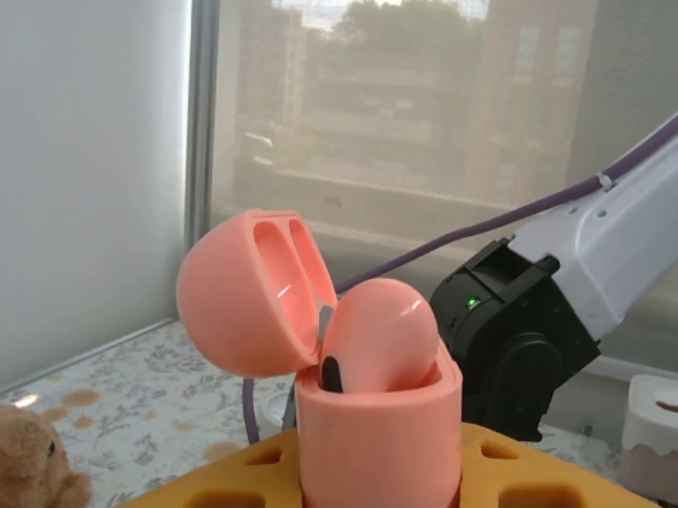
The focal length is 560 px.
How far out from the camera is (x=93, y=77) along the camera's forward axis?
0.76 m

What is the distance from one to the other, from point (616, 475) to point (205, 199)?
2.321 feet

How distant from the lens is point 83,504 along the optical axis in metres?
0.50

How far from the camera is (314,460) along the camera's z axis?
0.218 feet

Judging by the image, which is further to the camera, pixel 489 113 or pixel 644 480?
pixel 489 113

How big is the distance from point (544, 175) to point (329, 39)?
38.1 cm

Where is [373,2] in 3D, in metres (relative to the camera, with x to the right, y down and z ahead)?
(0.051, -0.368, 0.812)

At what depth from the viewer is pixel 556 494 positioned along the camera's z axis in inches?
2.66

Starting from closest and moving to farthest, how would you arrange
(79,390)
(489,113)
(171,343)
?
(79,390) < (489,113) < (171,343)

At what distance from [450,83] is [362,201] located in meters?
0.22

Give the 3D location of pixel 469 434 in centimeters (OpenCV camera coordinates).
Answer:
(1.9, 2.7, 8.2)

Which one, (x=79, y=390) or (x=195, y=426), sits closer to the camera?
(x=195, y=426)

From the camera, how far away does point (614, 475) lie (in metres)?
0.60

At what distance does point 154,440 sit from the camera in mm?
606

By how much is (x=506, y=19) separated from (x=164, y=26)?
0.50 metres

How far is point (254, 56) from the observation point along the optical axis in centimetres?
90.6

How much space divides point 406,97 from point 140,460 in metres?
0.58

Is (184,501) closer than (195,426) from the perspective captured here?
Yes

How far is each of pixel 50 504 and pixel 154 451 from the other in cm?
12.0

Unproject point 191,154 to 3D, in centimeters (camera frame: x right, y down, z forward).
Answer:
(-23.7, -16.1, 91.6)

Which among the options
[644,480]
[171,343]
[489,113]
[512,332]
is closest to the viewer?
[512,332]

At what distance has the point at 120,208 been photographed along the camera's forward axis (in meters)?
0.84

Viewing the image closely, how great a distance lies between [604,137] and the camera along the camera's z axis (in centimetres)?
71.7
